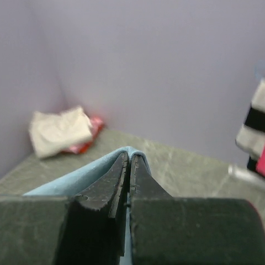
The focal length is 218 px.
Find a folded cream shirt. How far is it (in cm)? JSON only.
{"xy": [59, 132], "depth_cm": 90.1}
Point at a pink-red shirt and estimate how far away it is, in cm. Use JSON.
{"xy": [95, 124], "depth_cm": 97.5}
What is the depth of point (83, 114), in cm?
101.4
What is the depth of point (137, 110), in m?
0.875
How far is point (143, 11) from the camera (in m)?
0.635
